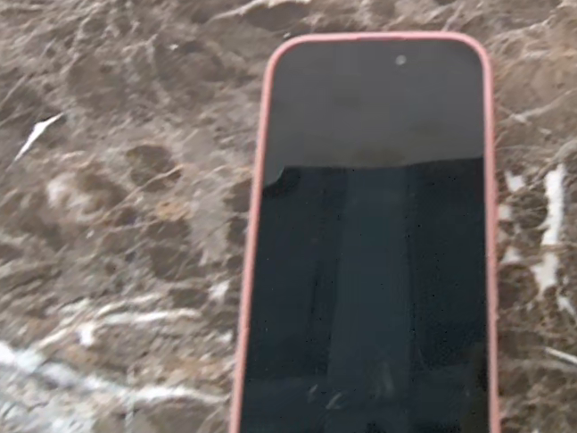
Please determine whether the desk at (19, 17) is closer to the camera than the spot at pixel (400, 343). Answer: Nope.
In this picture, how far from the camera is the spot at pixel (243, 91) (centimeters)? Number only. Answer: 22.0
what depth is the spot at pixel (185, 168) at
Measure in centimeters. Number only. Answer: 21.9
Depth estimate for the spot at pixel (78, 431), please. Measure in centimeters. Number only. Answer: 20.6
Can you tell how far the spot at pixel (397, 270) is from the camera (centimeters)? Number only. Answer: 18.1
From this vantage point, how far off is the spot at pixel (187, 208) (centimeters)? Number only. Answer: 21.5
